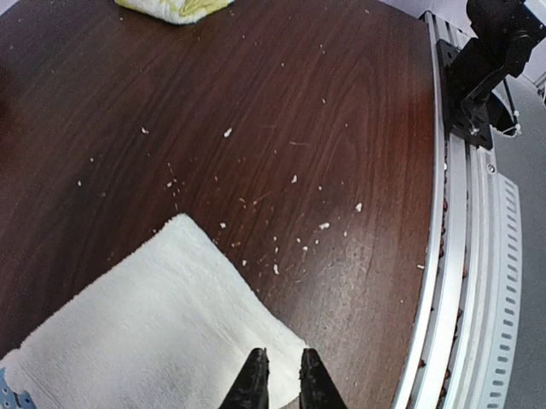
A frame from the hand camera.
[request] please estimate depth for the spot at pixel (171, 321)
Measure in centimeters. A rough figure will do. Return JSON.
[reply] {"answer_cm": 15}
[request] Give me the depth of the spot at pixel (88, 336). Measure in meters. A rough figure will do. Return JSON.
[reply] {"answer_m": 0.14}
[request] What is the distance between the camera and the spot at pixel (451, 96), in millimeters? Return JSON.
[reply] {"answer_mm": 274}
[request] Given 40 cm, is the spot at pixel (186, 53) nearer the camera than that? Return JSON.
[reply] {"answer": true}
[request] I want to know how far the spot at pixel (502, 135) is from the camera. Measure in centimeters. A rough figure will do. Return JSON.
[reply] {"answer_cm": 29}
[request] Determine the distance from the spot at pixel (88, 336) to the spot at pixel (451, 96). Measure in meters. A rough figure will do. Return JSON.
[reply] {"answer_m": 0.40}
